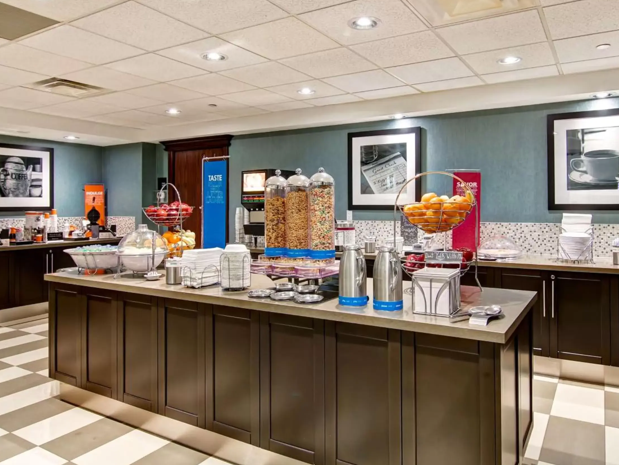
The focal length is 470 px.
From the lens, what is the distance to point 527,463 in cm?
294

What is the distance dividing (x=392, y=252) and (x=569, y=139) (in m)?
3.70

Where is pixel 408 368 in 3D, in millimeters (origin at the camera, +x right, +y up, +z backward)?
(491, -670, -2347)

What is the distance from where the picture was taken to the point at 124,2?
311 cm

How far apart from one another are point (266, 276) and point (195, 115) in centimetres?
401

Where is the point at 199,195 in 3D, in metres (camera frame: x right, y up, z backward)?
(-1.88, 0.64, -8.22)

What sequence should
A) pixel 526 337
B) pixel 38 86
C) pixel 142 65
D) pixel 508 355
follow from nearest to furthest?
pixel 508 355 < pixel 526 337 < pixel 142 65 < pixel 38 86

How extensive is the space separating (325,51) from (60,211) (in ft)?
21.3

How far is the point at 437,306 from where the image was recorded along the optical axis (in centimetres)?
233

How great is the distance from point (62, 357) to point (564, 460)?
377 centimetres

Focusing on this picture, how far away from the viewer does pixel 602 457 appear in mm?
2978

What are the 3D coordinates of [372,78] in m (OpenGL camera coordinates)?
(0.66, 1.61, -4.88)

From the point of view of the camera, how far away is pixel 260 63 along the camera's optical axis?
4391mm

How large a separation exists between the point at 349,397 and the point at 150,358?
1.57m

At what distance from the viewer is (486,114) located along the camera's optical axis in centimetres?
555

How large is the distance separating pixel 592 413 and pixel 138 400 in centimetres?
342

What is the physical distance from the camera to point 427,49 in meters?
3.96

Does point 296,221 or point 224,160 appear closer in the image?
point 296,221

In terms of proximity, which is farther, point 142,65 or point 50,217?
point 50,217

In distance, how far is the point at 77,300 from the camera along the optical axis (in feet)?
12.6

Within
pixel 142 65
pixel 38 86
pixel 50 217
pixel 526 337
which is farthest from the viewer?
pixel 50 217

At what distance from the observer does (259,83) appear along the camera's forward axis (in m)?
5.16

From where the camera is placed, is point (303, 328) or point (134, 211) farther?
point (134, 211)
